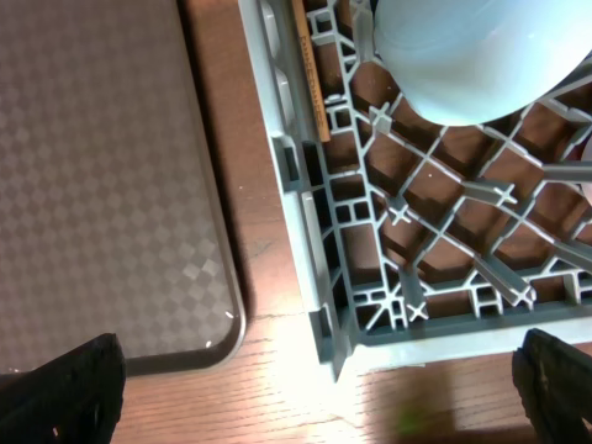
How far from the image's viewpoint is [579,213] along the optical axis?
0.27 metres

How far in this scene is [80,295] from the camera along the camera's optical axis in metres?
0.36

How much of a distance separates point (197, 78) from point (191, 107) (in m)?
0.02

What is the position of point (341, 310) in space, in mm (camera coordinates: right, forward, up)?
(33, 289, -64)

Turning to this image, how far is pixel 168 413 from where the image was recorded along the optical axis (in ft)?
1.19

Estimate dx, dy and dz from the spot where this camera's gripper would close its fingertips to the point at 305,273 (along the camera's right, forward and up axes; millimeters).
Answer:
(1, 121, 7)

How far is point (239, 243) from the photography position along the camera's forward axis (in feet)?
1.07

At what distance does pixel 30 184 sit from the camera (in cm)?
35.7

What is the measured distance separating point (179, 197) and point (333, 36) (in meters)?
0.17

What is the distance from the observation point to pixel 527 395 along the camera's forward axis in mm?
90

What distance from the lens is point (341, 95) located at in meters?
0.28

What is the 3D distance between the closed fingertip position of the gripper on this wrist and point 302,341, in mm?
241

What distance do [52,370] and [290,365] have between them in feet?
0.91

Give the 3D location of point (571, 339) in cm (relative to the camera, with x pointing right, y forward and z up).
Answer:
(18.8, 26.3, -8.0)

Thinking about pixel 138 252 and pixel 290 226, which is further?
pixel 138 252

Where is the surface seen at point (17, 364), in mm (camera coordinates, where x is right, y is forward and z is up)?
(-262, 387, -135)

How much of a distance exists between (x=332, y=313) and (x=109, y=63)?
26.7cm

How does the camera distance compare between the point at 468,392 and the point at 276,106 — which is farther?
the point at 468,392

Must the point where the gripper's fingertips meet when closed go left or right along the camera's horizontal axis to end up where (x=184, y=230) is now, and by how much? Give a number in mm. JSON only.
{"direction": "left", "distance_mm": 95}

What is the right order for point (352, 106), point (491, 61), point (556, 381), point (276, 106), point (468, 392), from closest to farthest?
1. point (556, 381)
2. point (491, 61)
3. point (276, 106)
4. point (352, 106)
5. point (468, 392)

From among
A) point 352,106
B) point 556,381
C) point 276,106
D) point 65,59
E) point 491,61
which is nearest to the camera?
point 556,381

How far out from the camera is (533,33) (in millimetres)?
164

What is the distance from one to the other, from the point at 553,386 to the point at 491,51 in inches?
5.73

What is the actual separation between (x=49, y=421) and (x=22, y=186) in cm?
35.2

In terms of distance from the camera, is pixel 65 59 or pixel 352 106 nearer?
pixel 352 106

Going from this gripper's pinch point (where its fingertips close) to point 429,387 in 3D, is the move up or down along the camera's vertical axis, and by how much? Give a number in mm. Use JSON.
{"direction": "down", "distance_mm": 97}

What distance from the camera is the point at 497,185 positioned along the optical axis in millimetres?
240
